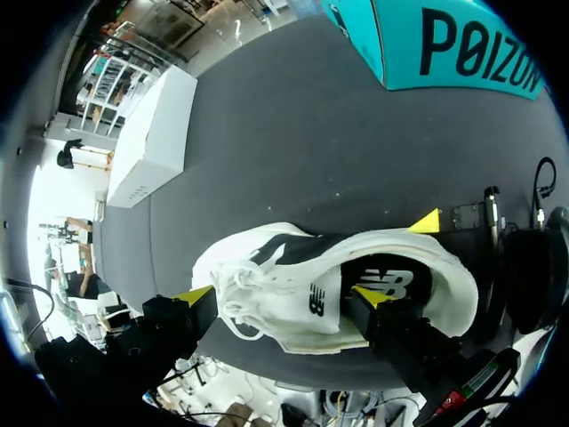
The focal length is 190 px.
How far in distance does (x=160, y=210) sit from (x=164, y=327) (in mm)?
406

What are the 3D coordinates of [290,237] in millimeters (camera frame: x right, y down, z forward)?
(5, 18, 177)

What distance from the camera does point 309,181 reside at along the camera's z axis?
0.22 meters

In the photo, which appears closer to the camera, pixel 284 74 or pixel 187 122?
pixel 284 74

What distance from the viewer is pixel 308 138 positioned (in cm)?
22.1

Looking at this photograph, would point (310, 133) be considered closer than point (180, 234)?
Yes

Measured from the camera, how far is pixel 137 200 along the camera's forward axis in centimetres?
43.4

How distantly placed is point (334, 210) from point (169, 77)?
0.47 meters

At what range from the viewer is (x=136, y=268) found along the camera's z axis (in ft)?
1.50

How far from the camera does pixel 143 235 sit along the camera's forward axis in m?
0.42

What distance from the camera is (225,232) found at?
27.0 cm

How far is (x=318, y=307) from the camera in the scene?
0.12m

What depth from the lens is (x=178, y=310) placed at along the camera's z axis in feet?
0.22

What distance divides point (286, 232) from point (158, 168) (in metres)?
0.29

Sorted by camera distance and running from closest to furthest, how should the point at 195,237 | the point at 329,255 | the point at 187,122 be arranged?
the point at 329,255 → the point at 195,237 → the point at 187,122

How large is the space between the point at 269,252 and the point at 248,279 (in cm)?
3.6

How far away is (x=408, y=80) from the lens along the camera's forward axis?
146 millimetres

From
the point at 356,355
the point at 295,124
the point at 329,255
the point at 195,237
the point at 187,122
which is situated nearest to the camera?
the point at 329,255

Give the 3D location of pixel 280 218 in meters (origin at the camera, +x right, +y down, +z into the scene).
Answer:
(-0.006, 0.000, 0.230)

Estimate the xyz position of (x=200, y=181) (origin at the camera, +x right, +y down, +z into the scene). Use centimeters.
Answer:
(-15.0, -6.5, 30.6)

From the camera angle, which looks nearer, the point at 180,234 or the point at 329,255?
the point at 329,255

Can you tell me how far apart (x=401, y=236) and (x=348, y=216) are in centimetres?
8.1

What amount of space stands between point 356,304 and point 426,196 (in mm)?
148
